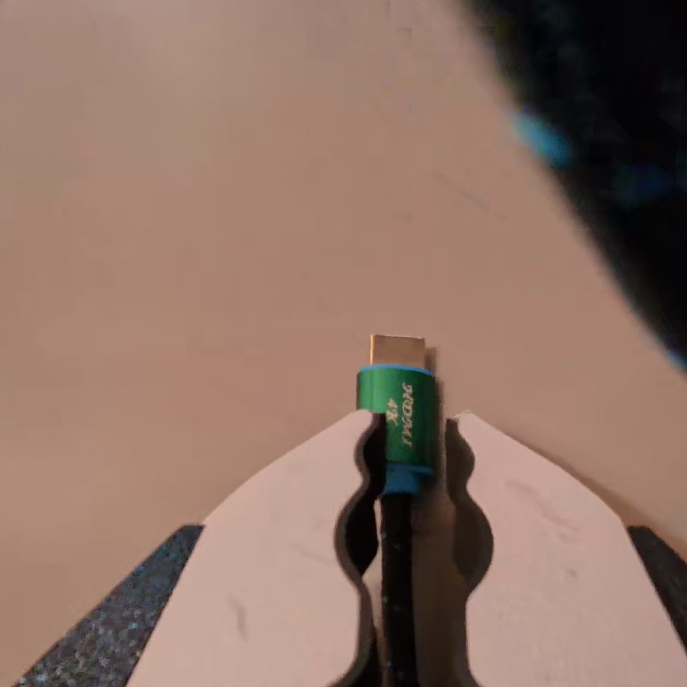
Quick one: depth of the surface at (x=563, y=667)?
0.063 m
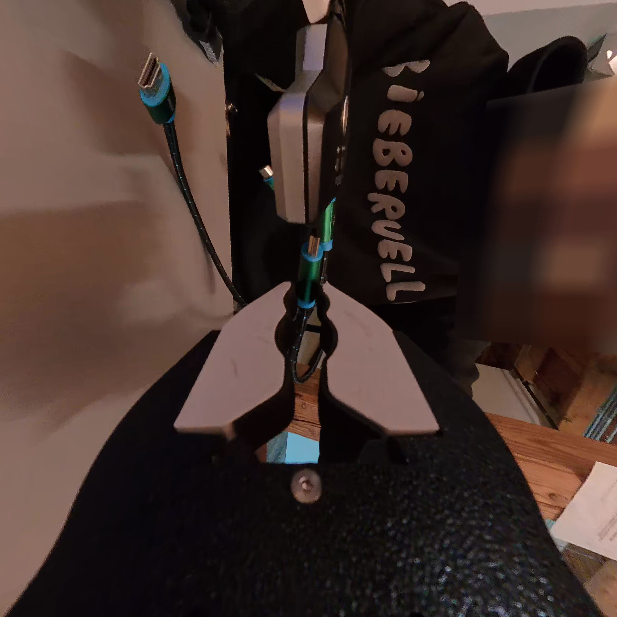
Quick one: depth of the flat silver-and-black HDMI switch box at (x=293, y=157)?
0.084 m
